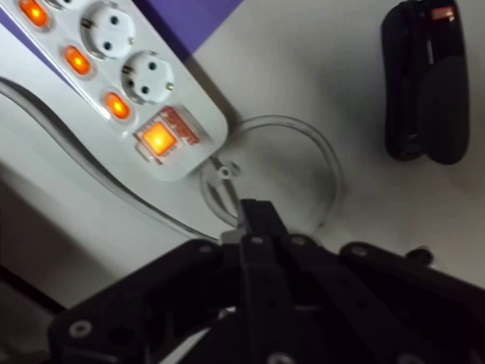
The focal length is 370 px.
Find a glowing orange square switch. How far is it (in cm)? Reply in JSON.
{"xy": [158, 139], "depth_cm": 28.8}
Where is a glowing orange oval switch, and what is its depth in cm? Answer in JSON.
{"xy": [116, 105], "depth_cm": 28.0}
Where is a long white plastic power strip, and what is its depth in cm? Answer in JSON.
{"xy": [105, 76], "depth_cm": 27.5}
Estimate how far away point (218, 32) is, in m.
0.304
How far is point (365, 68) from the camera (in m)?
0.317
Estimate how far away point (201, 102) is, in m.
0.279
